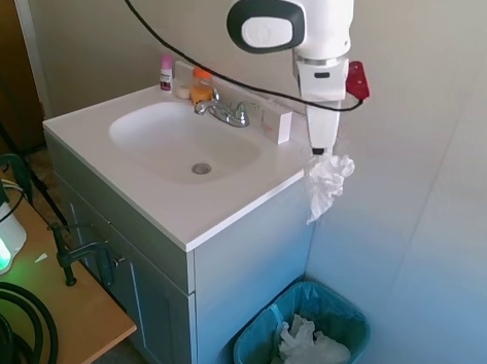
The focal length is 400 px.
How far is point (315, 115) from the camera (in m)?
0.58
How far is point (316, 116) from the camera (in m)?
0.58
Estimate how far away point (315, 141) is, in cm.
60.6
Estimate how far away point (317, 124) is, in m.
0.59
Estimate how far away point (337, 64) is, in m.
0.58
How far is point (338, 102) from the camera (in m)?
0.58
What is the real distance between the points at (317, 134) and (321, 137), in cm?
0.8
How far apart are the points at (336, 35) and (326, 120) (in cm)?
11.8
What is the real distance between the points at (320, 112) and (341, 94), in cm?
3.8
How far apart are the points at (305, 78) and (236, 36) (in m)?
0.12
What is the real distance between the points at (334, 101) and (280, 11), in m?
0.15
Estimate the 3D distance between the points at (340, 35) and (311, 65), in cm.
5.6
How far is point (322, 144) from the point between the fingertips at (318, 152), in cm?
14.5
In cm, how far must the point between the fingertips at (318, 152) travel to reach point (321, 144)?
14.5
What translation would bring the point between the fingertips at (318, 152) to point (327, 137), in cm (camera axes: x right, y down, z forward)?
-1.8, -2.0, -15.2
